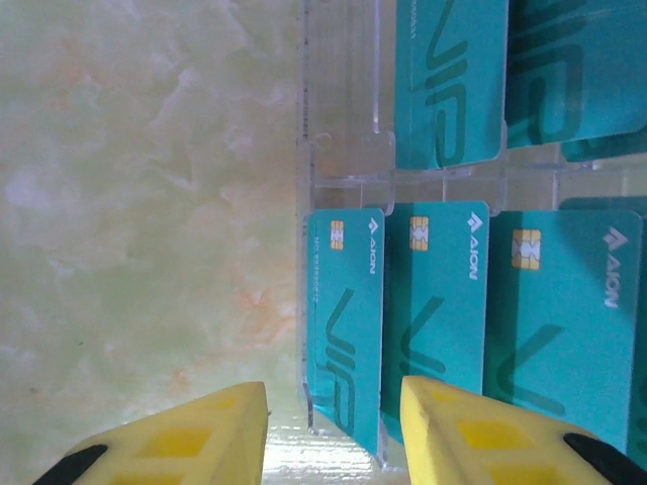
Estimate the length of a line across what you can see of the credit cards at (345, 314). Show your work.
Real span ≈ 8.5 cm
Opposite edges: (345, 432), (346, 209)
Span in pixels = √((346 − 345)² + (432 − 209)²) = 223 px
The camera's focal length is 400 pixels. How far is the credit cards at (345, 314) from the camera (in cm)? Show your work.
Depth = focal length × real span / span in pixels = 400 × 8.5 / 223 = 15.2 cm
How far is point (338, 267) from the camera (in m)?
0.149
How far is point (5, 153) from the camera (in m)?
0.168
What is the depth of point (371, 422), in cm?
13.7
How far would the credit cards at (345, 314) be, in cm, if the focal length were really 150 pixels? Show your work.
Depth = focal length × real span / span in pixels = 150 × 8.5 / 223 = 5.7 cm
